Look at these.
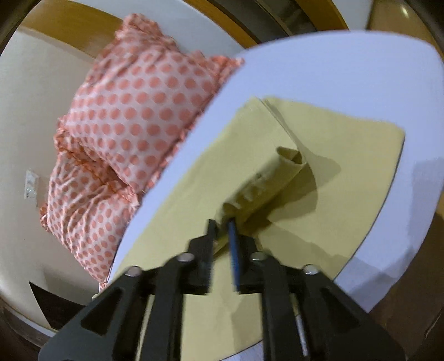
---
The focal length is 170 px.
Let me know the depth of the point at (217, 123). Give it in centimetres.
29 cm
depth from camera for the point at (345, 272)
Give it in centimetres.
7 cm
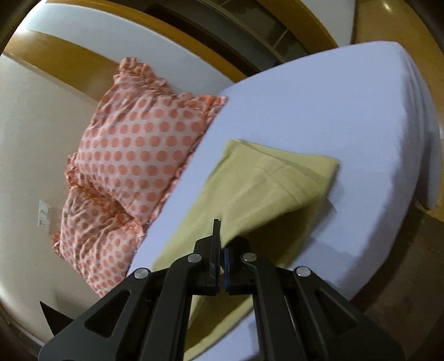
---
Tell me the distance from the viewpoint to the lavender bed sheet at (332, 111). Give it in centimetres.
13 cm
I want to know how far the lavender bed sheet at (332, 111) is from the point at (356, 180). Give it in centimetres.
8 cm
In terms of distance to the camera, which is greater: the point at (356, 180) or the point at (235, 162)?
the point at (235, 162)
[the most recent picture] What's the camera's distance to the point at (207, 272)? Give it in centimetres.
7 cm
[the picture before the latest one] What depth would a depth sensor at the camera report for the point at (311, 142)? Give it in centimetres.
13 cm
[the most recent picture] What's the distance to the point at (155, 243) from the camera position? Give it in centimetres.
36 cm
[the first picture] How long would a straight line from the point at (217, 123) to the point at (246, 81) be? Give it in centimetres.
11 cm
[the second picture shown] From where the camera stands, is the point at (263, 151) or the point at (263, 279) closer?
the point at (263, 279)
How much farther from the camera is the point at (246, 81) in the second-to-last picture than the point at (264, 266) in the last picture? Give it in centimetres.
22 cm
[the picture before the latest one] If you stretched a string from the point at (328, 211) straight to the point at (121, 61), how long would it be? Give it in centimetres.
50 cm
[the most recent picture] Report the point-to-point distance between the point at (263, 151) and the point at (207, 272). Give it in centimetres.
15 cm
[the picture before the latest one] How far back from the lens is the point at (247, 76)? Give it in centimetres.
30 cm
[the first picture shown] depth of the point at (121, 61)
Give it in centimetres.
30 cm
